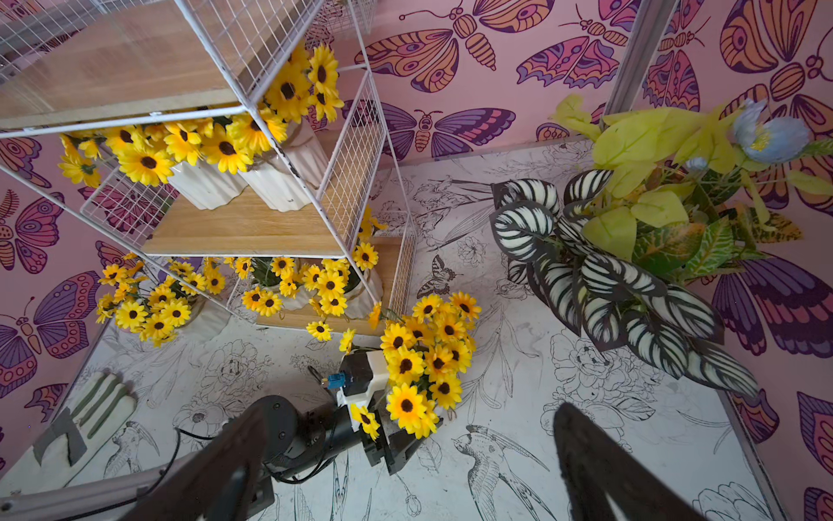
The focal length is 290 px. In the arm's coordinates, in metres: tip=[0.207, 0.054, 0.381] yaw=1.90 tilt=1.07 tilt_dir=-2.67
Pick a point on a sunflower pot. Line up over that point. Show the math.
Sunflower pot: pixel (424, 356)
Where the gripper would land: (478, 457)
Error right in the image ≈ -0.040 m
Error up in the image ≈ 0.082 m
Image right, in the arm's axes = (cos(yaw), sin(yaw)) = (cos(1.90), sin(1.90)) = (-0.323, 0.946)
Image up, in the arm's axes = (-sin(yaw), cos(yaw)) = (-0.946, -0.323)
Move = error right * image right + error up * image up = -0.040 * (-0.323, 0.946) + 0.082 * (-0.946, -0.323) = (-0.065, -0.064) m
New position = tip + move = (0.207, 0.054) + (-0.065, -0.064) = (0.142, -0.010) m
Distance to move = sqrt((-0.065)^2 + (-0.064)^2) = 0.091 m
Already lined up (within 0.02 m)? 0.091 >= 0.02, so no
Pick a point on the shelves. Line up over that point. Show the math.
Shelves: pixel (244, 225)
Where the gripper would land: (478, 457)
Error right in the image ≈ -0.237 m
Error up in the image ≈ 0.210 m
Image right, in the arm's axes = (cos(yaw), sin(yaw)) = (cos(1.90), sin(1.90)) = (-0.323, 0.946)
Image up, in the arm's axes = (-sin(yaw), cos(yaw)) = (-0.946, -0.323)
Move = error right * image right + error up * image up = -0.237 * (-0.323, 0.946) + 0.210 * (-0.946, -0.323) = (-0.122, -0.292) m
New position = tip + move = (0.207, 0.054) + (-0.122, -0.292) = (0.085, -0.238) m
Distance to move = sqrt((-0.122)^2 + (-0.292)^2) = 0.316 m
Already lined up (within 0.02 m)? 0.316 >= 0.02, so no
